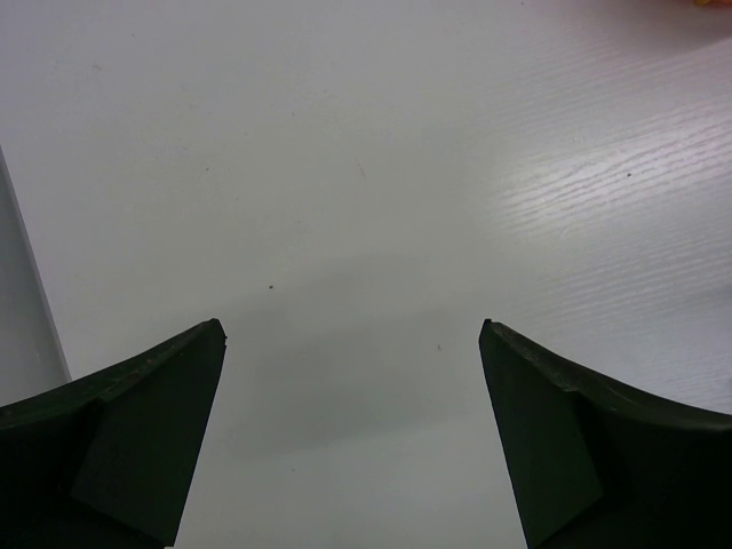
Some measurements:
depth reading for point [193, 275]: 13.5 in
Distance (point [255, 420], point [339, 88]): 9.9 in
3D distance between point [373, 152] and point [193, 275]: 6.5 in
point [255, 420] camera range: 13.5 in
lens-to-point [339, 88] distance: 12.2 in
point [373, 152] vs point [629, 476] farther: Point [373, 152]
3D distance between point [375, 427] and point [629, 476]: 10.8 in
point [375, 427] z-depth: 12.7 in
